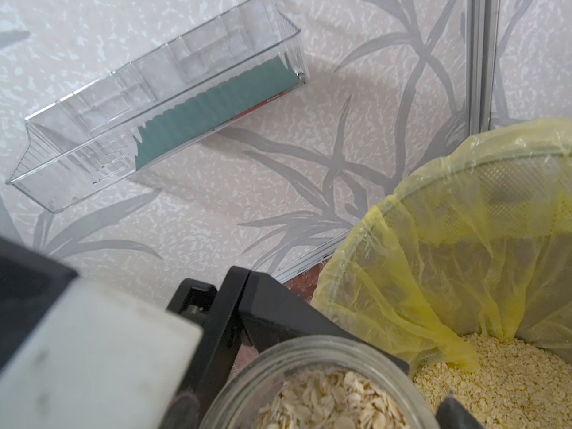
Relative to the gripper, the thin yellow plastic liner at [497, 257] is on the right.
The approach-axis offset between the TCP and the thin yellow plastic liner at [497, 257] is 18.9 cm.
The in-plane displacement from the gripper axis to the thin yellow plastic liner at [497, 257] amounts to 17.5 cm right and 5.4 cm down.
